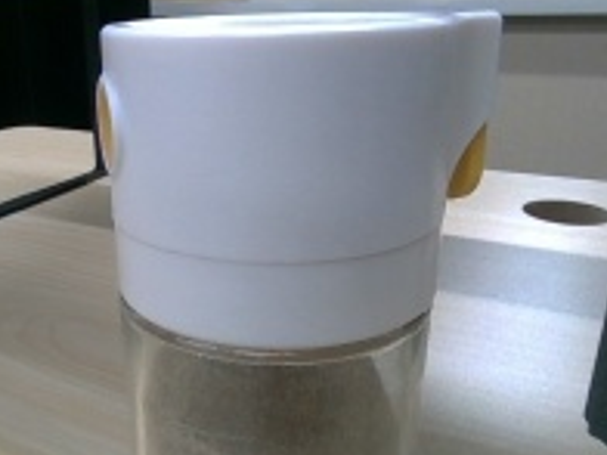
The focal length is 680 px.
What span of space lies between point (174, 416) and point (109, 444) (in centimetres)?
10.9

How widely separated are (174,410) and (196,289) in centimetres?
3.1

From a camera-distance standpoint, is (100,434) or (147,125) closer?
(147,125)

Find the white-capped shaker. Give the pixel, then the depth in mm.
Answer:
[286, 301], 123 mm

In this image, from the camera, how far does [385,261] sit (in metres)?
0.126

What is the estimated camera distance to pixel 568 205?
1.653 ft

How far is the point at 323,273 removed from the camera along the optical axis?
0.401 feet

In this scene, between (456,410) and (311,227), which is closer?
(311,227)

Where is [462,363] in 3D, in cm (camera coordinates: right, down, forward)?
(6.7, 5.9, 30.1)

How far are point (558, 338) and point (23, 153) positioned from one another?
0.506 meters

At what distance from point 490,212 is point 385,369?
364 millimetres

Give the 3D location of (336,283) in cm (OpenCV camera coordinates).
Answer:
(0.5, 1.0, 12.3)

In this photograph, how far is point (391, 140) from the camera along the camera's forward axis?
0.385 ft

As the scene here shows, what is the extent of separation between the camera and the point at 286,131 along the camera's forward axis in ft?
0.366

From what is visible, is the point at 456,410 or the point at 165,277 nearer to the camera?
the point at 165,277

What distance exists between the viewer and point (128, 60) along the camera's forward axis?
11.6cm

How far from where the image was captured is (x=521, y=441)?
25.1 cm

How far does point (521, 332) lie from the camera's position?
1.079 ft
